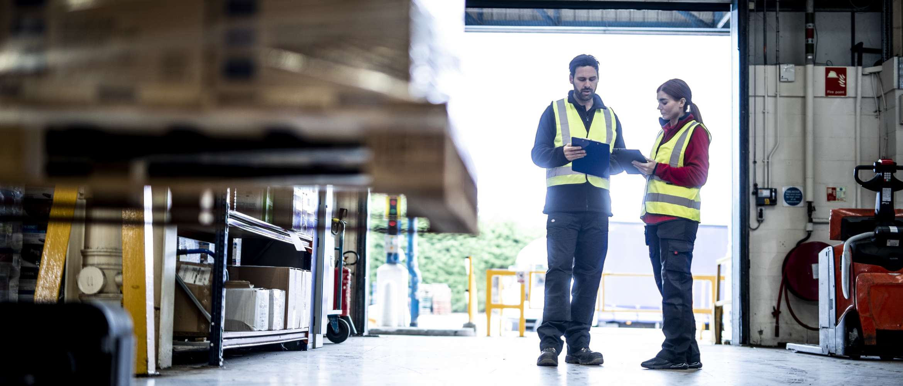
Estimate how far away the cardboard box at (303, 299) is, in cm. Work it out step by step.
Opposite edges: (305, 270), (302, 328)
Actual span ≈ 38.1 cm
Apparent span = sqrt((305 - 302)^2 + (328 - 270)^2) = 58 px
Focal length ≈ 770 px
Depth = focal length * actual span / apparent span = 770 * 38.1 / 58 = 505.8 cm
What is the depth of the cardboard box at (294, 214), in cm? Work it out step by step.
Opposite edges: (305, 186), (305, 234)
Actual span ≈ 29.2 cm
Apparent span = 234 - 186 = 48 px
Depth = focal length * actual span / apparent span = 770 * 29.2 / 48 = 468.4 cm
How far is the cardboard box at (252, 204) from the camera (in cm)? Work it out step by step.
Opposite edges: (231, 202), (273, 202)
Actual span ≈ 24.8 cm
Apparent span = 273 - 231 = 42 px
Depth = focal length * actual span / apparent span = 770 * 24.8 / 42 = 454.7 cm
